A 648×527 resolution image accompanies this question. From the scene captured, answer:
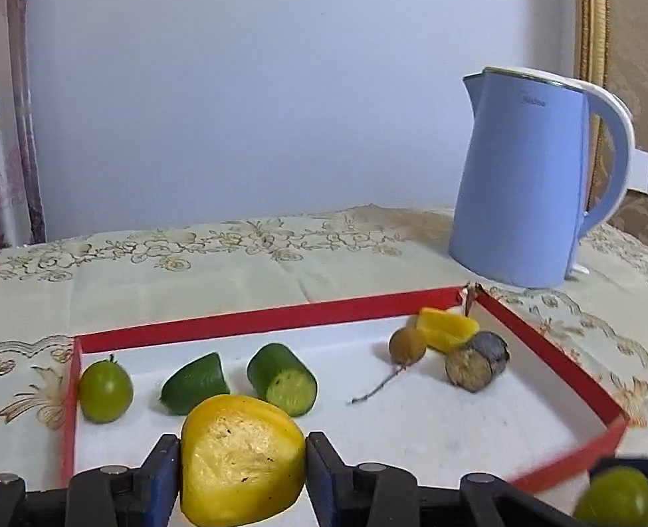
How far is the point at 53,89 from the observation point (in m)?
1.07

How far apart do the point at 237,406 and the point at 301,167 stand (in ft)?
3.58

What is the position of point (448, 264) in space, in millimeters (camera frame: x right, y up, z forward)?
(140, 1, 550)

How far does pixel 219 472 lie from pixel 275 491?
0.64 inches

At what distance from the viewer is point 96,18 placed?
40.19 inches

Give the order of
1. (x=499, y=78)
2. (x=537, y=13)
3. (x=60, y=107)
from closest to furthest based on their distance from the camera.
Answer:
(x=499, y=78) < (x=537, y=13) < (x=60, y=107)

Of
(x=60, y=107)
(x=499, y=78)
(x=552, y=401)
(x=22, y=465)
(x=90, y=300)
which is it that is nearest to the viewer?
(x=22, y=465)

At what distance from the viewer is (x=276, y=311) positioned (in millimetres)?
351

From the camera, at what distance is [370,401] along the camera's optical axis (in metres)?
0.31

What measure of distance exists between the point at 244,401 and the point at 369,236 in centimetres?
47.5

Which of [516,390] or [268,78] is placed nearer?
[516,390]

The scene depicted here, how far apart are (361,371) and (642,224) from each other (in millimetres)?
958

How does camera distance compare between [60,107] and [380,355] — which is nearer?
[380,355]

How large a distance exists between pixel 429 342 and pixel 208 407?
26.2cm

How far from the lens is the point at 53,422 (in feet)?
0.86

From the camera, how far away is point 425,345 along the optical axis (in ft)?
1.15

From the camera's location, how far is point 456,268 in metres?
0.55

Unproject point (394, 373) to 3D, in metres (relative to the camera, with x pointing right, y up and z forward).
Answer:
(0.049, -0.074, 0.332)

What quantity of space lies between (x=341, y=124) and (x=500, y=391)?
3.044 ft

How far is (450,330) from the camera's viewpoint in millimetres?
363

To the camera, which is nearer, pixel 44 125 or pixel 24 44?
pixel 24 44

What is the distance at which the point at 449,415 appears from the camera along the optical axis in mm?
304

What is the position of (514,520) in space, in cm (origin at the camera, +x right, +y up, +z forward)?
(3.9, -4.8, 8.3)
